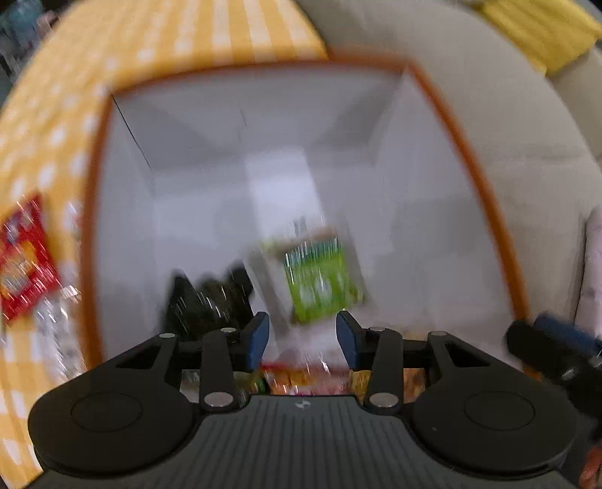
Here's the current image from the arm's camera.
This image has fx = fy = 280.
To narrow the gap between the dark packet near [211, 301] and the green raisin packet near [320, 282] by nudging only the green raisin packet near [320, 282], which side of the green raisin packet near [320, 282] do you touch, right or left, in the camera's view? right
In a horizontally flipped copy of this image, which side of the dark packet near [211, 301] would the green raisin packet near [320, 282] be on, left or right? left
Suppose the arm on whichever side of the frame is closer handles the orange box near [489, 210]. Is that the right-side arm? yes
